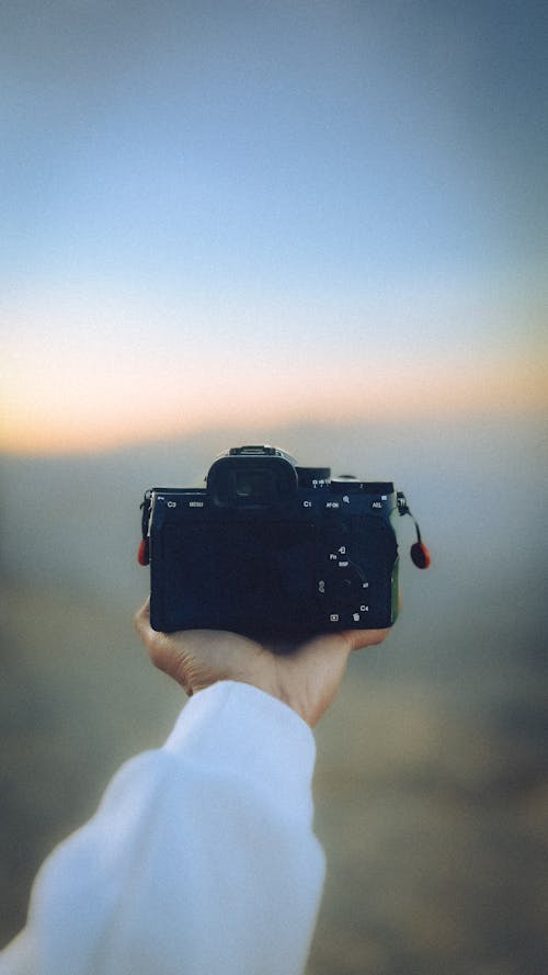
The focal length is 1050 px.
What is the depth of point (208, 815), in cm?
34.8
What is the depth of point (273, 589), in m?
0.54
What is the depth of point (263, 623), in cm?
54.1
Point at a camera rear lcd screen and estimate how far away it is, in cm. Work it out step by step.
Pixel: (239, 575)
Edge pixels: (162, 580), (314, 571)
Apparent size = sqrt((314 - 162)^2 + (580 - 571)^2) = 152 px
True size ≈ 7.8 cm
Distance from the camera = focal length * true size / apparent size = 1050 * 7.8 / 152 = 53.9 cm
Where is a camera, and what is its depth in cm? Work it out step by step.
Pixel: (273, 548)
Edge pixels: (139, 551), (426, 551)
Apparent size = 426 - 139 = 287 px
True size ≈ 14.8 cm
Distance from the camera = focal length * true size / apparent size = 1050 * 14.8 / 287 = 54.1 cm
